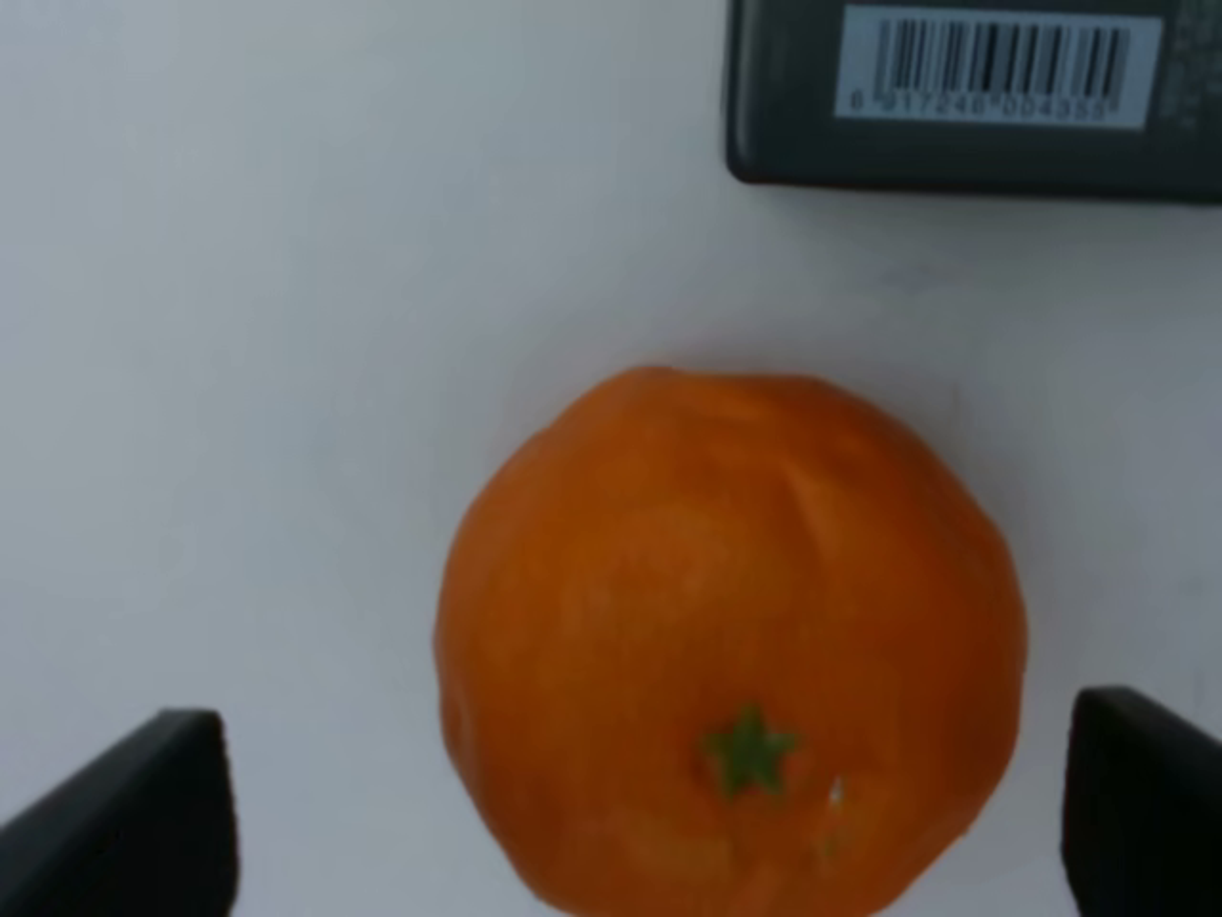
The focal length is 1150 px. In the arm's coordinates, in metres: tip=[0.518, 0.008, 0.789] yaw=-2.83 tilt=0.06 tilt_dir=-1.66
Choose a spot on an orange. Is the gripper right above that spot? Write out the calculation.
Orange: at (726, 633)
Going straight down, the gripper lands at: (649, 708)
Error right in the picture ≈ 0.009 m
Error up in the picture ≈ 0.009 m
Picture right, in the arm's axes = (cos(yaw), sin(yaw)) = (cos(-2.83), sin(-2.83)) = (-0.952, -0.307)
Picture up, in the arm's axes = (-sin(yaw), cos(yaw)) = (0.307, -0.952)
Move = error right × picture right + error up × picture up = 0.009 × (-0.952, -0.307) + 0.009 × (0.307, -0.952) = (-0.006, -0.011) m
Goal = tip + move = (0.518, 0.008) + (-0.006, -0.011) = (0.512, -0.003) m
Length of the move = √((-0.006)² + (-0.011)²) = 0.013 m
Lined up (within 0.02 m)? 0.013 < 0.02, so yes
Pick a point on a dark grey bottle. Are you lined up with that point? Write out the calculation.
Dark grey bottle: at (955, 98)
Going straight down, the gripper lands at: (649, 708)
Error right in the picture ≈ 0.039 m
Error up in the picture ≈ 0.064 m
Picture right, in the arm's axes = (cos(yaw), sin(yaw)) = (cos(-2.83), sin(-2.83)) = (-0.952, -0.307)
Picture up, in the arm's axes = (-sin(yaw), cos(yaw)) = (0.307, -0.952)
Move = error right × picture right + error up × picture up = 0.039 × (-0.952, -0.307) + 0.064 × (0.307, -0.952) = (-0.017, -0.073) m
Goal = tip + move = (0.518, 0.008) + (-0.017, -0.073) = (0.501, -0.065) m
Length of the move = √((-0.017)² + (-0.073)²) = 0.075 m
Lined up (within 0.02 m)? 0.075 ≥ 0.02, so no
